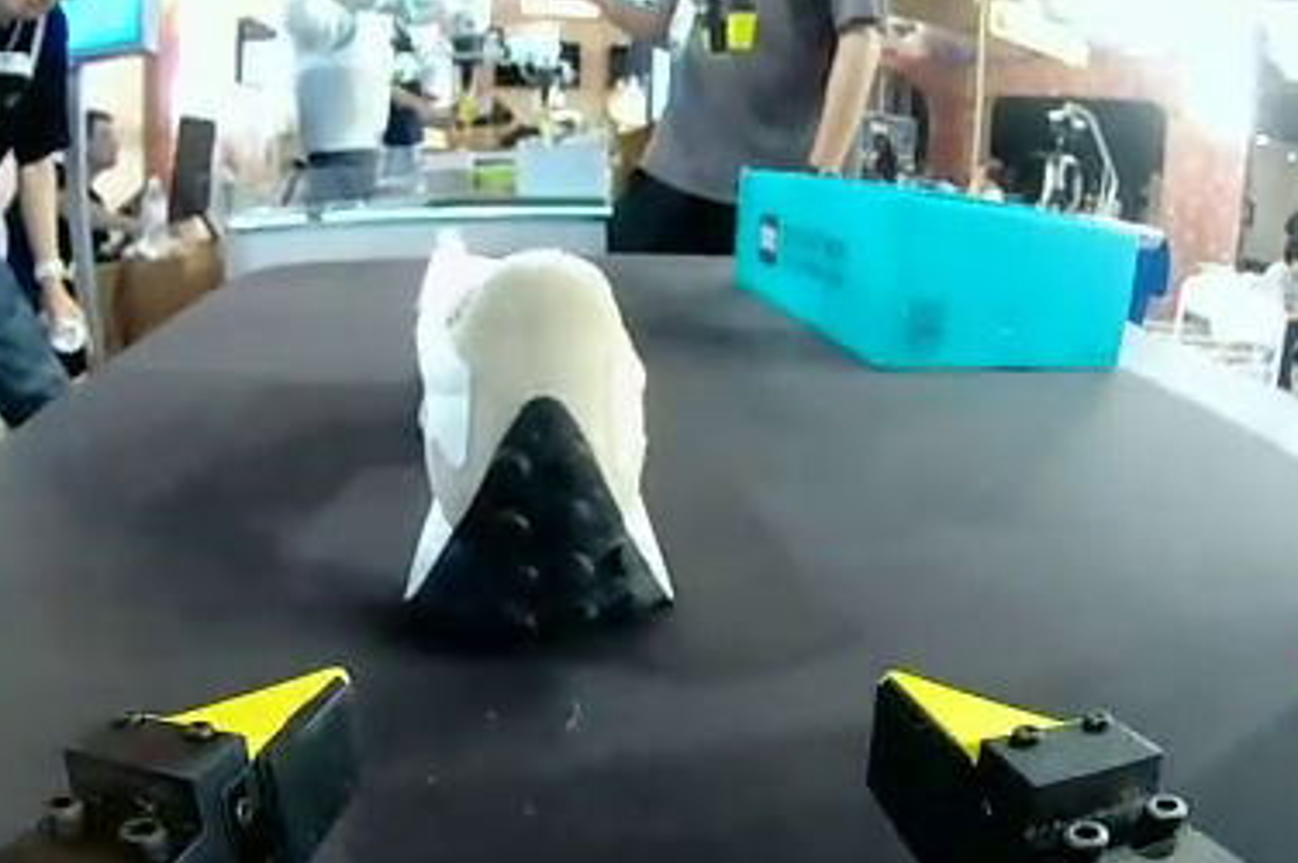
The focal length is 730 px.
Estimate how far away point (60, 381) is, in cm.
107.9
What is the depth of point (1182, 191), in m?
3.879
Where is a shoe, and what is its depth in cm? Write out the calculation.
Position in the image: (540, 547)
Opposite edges: (536, 635), (552, 252)
Size in pixels = √((552 - 536)² + (635 - 252)²) = 383 px
True size ≈ 12.1 cm
Depth = focal length · true size / size in pixels = 730 · 12.1 / 383 = 23.1 cm
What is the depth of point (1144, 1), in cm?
357.4
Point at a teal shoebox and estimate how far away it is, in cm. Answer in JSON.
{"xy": [930, 281], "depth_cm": 52.8}
